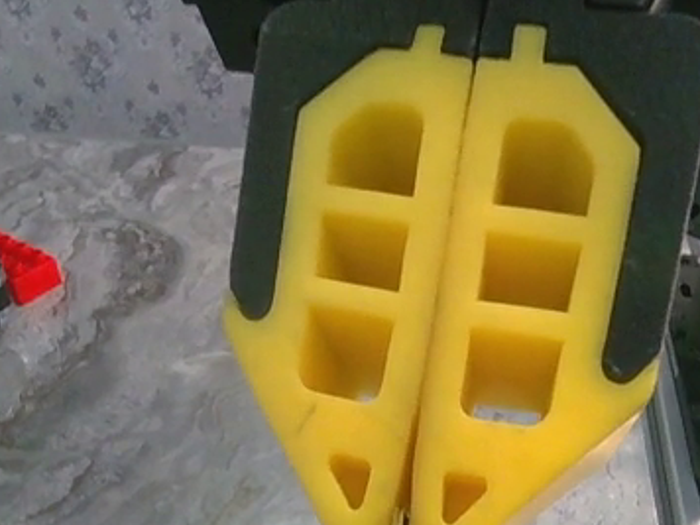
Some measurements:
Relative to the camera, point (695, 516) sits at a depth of 33 centimeters.
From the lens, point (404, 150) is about 10 centimeters away.
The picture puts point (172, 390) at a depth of 41 centimeters.
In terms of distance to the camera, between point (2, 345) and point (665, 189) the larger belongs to point (2, 345).
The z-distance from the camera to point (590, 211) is 8 centimeters.
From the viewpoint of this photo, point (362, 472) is 9 centimeters away.
